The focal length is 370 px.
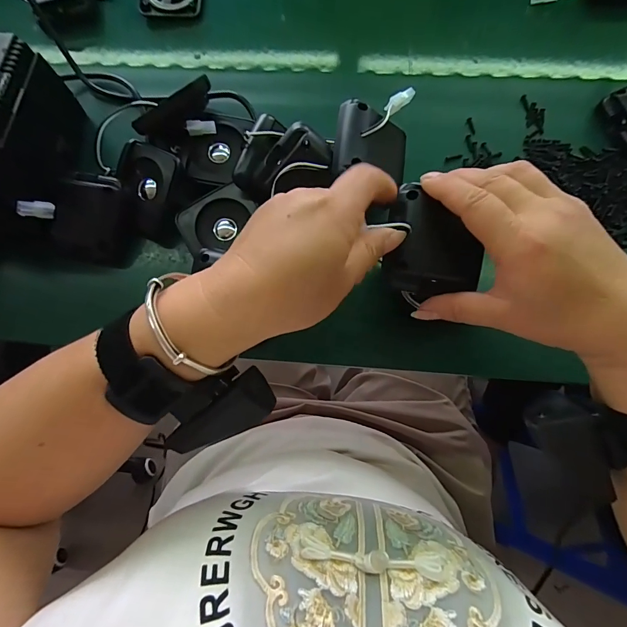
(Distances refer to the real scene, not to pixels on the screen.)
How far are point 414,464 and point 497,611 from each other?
234 mm

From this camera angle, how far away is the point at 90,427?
21.3 centimetres

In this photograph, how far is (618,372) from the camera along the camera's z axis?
0.196 metres

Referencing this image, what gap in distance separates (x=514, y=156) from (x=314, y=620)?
0.390m

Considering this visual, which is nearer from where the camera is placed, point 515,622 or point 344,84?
point 515,622

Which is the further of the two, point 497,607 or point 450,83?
point 450,83

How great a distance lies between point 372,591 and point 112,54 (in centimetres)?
54.0

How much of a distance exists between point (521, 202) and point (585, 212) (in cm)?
3.8

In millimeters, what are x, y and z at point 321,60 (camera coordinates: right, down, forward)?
(8, -266, 389)

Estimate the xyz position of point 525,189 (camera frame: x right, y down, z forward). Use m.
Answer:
(0.123, -0.072, 0.214)

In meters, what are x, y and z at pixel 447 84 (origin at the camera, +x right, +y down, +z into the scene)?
(0.136, -0.232, 0.374)

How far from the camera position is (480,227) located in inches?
8.10

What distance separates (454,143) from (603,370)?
246mm

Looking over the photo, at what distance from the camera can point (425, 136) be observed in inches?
13.80

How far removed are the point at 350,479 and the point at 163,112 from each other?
1.143 feet

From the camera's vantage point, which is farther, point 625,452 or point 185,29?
point 185,29

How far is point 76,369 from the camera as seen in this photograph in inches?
7.94

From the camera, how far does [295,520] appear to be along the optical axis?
0.718 feet

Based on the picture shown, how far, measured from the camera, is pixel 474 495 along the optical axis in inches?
16.54

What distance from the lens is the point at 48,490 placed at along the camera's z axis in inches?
7.92

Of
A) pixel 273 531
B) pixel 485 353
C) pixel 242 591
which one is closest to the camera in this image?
pixel 242 591

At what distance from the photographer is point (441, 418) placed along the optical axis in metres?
0.459

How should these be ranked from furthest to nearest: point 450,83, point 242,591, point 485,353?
point 450,83, point 485,353, point 242,591
